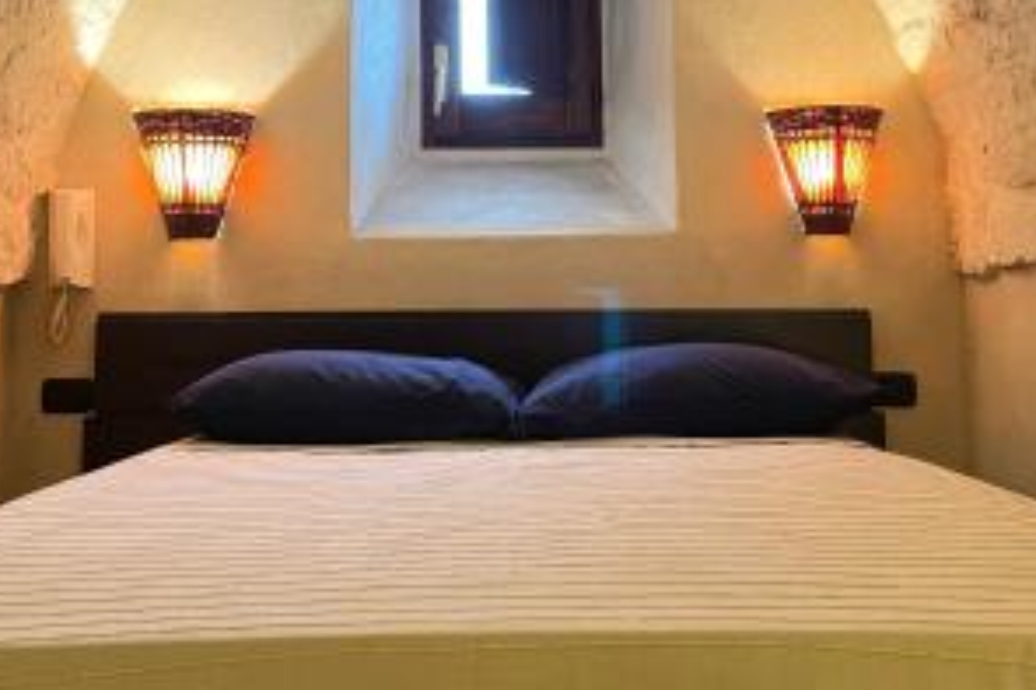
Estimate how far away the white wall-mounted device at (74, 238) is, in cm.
285.5
